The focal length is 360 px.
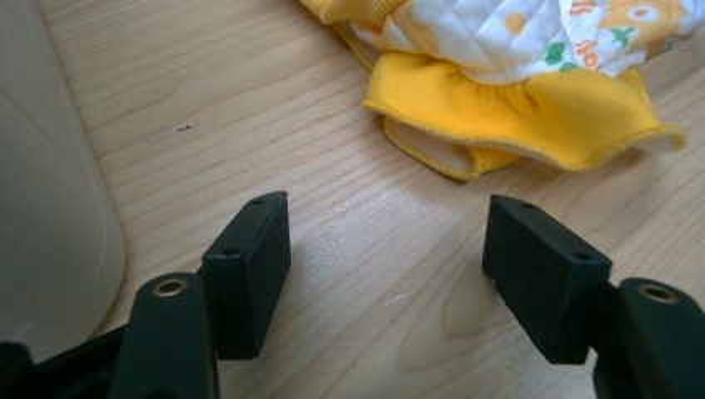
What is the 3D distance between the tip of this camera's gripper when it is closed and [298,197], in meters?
0.03

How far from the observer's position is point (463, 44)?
11.2 centimetres

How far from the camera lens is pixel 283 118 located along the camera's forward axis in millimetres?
136

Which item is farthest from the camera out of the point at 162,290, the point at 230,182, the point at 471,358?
the point at 230,182

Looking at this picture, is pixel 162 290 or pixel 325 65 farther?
pixel 325 65

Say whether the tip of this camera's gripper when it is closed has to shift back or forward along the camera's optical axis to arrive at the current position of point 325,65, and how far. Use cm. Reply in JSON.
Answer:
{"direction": "forward", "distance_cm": 3.7}

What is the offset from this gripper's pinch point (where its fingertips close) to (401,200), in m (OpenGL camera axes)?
(0.006, 0.007, -0.005)

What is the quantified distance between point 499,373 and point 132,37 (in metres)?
0.19

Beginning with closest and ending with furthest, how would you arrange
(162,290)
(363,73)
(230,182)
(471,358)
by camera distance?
(162,290) → (471,358) → (230,182) → (363,73)

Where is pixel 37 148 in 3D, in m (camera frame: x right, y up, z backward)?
(-0.068, 0.011, -0.077)

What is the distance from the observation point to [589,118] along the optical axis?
3.92 inches

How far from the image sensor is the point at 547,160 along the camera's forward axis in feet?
0.34

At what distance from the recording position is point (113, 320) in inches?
3.89

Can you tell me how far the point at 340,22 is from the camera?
15.3 cm

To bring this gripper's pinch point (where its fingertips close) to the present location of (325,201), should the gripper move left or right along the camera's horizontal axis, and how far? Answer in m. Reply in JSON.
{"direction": "left", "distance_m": 0.019}

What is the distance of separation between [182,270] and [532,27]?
13.2 centimetres

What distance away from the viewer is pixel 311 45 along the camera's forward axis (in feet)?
0.52

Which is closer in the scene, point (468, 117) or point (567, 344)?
point (567, 344)

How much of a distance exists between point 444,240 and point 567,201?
0.147 feet

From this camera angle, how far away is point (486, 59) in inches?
4.51

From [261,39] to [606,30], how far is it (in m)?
0.14

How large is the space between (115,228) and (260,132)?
2.20 inches

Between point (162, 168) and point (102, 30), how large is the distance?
0.292ft

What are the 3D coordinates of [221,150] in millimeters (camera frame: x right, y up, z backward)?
(-47, 18, -128)

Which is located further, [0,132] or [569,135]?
[569,135]

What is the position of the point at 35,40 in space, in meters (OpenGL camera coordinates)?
(-0.112, 0.056, -0.127)

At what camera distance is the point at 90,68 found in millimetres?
149
